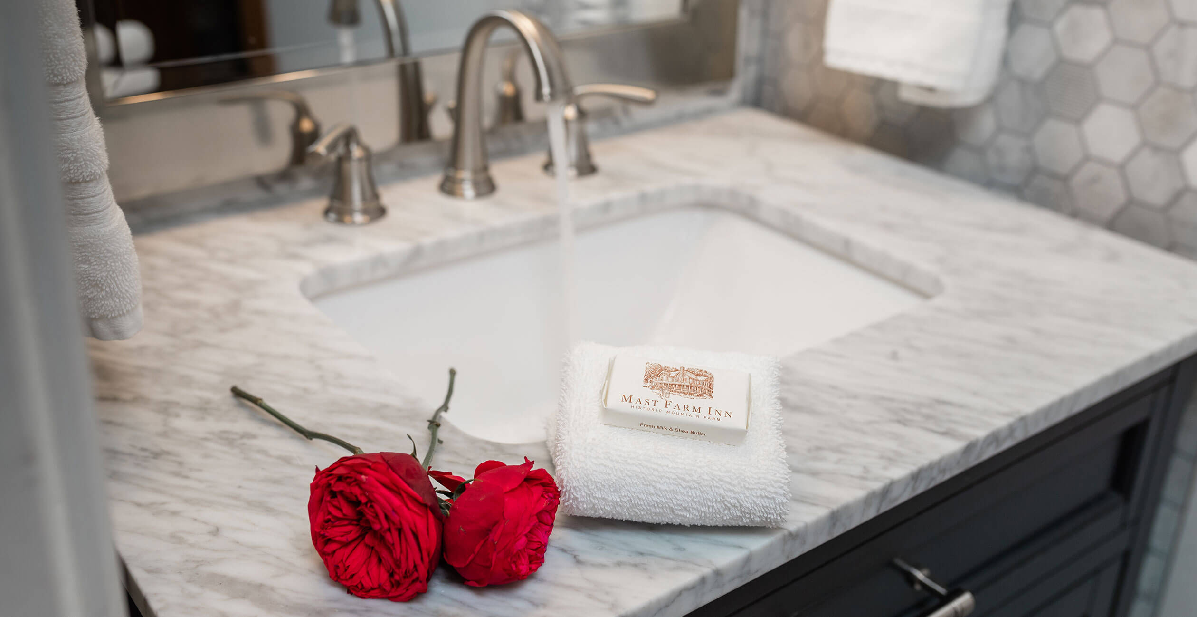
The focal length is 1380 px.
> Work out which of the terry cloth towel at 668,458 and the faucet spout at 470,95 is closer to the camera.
terry cloth towel
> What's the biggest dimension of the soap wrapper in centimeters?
8.0
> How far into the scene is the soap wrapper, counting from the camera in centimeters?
74.1
